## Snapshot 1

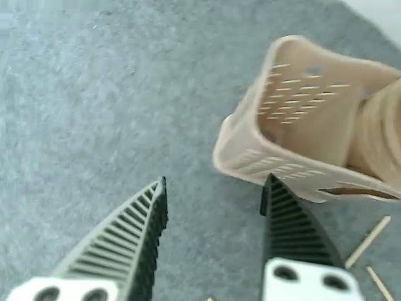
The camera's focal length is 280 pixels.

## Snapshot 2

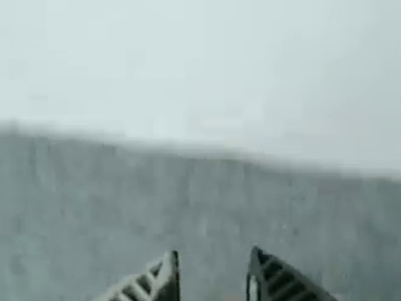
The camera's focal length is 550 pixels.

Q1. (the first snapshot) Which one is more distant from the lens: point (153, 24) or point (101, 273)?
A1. point (153, 24)

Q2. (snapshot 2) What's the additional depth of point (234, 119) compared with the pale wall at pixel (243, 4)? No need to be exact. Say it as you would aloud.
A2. five centimetres

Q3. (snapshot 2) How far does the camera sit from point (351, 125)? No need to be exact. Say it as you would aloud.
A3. thirty-six centimetres

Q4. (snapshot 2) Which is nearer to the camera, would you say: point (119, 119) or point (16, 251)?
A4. point (16, 251)

